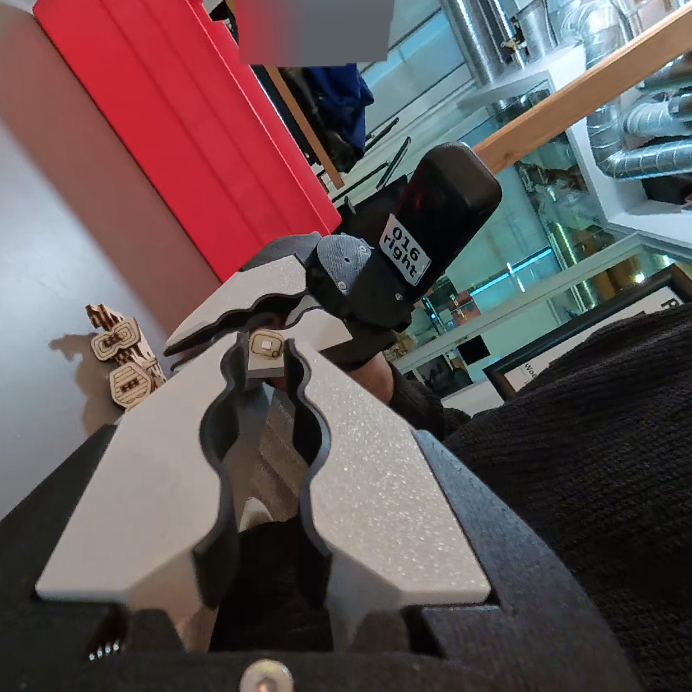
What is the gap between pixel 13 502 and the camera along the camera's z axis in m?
0.127

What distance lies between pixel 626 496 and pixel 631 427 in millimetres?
47

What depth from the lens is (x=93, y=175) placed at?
286 millimetres

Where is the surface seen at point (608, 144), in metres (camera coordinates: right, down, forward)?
(1.861, -1.460, 3.885)

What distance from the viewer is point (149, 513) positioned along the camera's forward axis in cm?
6.8

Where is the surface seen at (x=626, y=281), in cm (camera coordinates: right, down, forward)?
(235.9, -52.4, 450.6)

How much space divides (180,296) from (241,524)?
0.538ft

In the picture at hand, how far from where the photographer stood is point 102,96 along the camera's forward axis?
0.342 metres

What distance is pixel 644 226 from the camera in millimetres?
3878

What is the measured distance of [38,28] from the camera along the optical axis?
32.6cm

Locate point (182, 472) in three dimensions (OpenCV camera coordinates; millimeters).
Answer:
(-31, 24, 78)

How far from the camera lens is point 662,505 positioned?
0.220 meters

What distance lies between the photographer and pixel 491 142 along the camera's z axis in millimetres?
2800

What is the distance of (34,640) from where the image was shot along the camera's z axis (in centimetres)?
4.9
